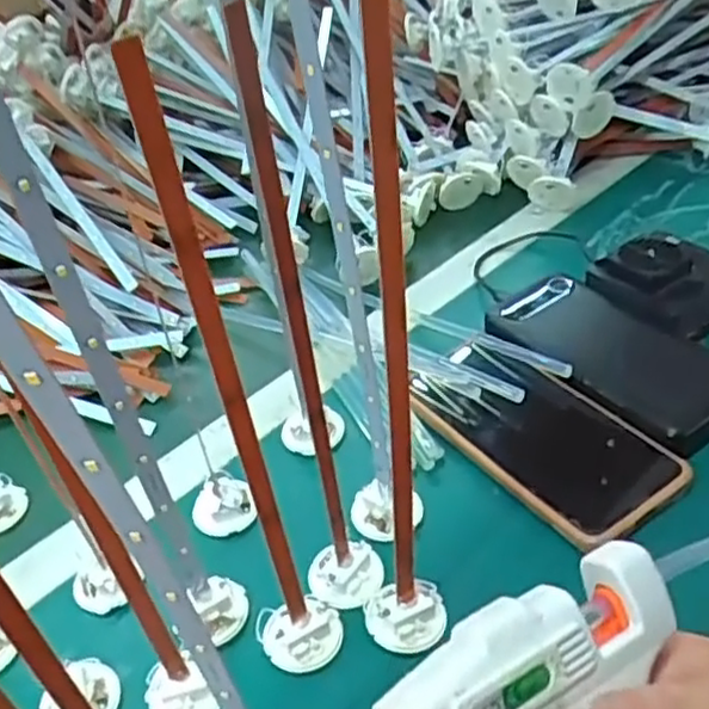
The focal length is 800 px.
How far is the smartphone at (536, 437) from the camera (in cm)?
46.9
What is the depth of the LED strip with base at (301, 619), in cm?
30.6
